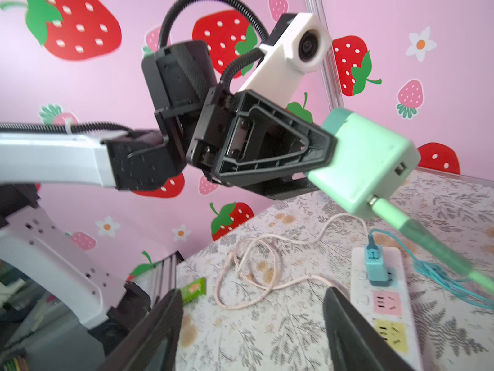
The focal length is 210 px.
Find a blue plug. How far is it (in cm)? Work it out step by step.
Position in the image: (375, 266)
Endpoints: (368, 239), (381, 286)
Apparent size = √((381 - 368)² + (286 - 239)²) = 49 px
True size ≈ 7.5 cm
Depth = focal length · true size / apparent size = 210 · 7.5 / 49 = 32.1 cm
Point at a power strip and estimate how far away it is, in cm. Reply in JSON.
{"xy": [382, 304], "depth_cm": 30.4}
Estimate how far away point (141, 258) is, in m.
0.69
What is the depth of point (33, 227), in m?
0.30
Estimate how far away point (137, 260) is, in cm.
68.3
